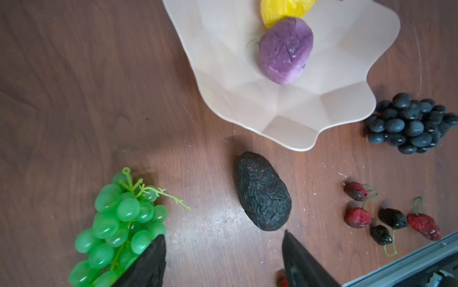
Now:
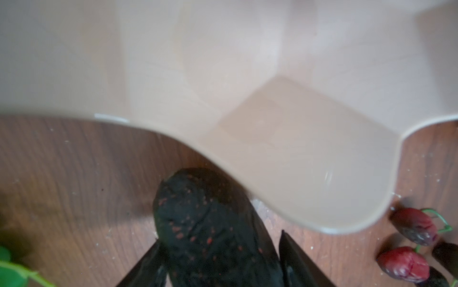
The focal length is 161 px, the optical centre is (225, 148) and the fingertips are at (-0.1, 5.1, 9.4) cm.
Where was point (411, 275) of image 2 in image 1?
[362, 222]
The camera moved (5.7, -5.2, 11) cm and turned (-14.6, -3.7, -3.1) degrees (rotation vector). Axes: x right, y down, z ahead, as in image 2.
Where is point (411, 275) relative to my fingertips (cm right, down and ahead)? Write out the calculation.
Same point in image 1: (362, 222)
Lens distortion: small
Corrected for the turn = (362, 222) rotated by (14.6, 3.7, 3.1) degrees = (365, 186)
Shift in y = 186 − 275 = -89 px
Pixels from centre = 186 − 148 = 38 px
Depth = (focal length × move down − pixels from centre × move ahead) / shift = (161 × (-5.2) − 38 × 11) / (-89) = (-837.2 − 418) / (-89) = -1255.2 / (-89) = 14.1 cm
Right of the camera ≈ 16.4 cm
Down from the camera ≈ 10.3 cm
Offset = (right, down, depth) − fingertips = (16.4, 10.3, 14.1) − (-0.1, 5.1, 9.4) = (16.5, 5.2, 4.7) cm
Is that point where the fingertips would close? no
